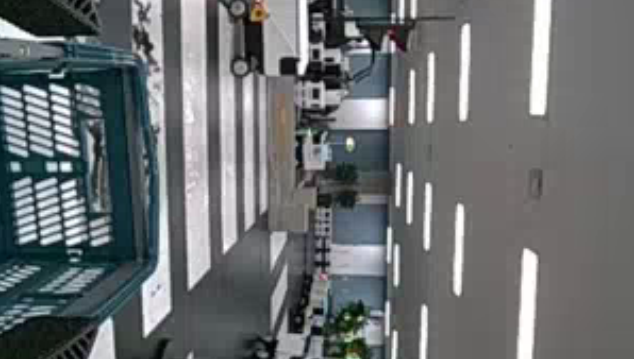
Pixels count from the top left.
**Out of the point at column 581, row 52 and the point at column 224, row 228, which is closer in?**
The point at column 581, row 52.

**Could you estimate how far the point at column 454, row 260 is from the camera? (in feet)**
~22.5 ft.

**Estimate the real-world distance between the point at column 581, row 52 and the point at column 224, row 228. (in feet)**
~10.2 ft.

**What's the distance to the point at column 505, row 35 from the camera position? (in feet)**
~16.0 ft.

